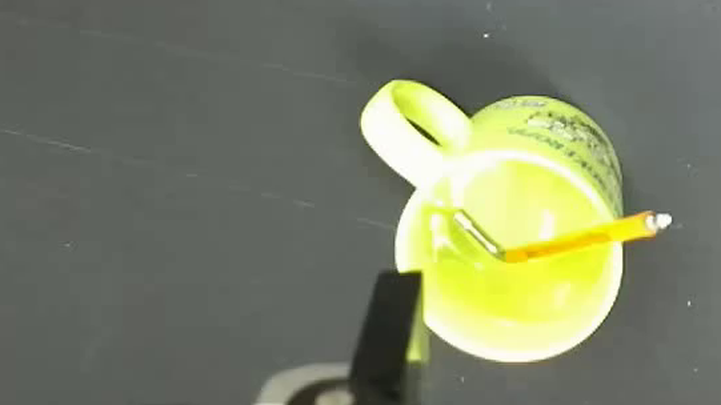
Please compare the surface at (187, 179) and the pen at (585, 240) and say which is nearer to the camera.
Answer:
pen at (585, 240)
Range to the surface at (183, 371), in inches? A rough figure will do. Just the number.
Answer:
21
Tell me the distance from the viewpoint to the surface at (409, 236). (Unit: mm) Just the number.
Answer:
375
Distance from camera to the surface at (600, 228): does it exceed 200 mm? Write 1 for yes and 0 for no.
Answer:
1
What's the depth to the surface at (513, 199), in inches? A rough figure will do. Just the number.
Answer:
17
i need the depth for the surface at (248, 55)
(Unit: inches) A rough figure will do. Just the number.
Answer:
18
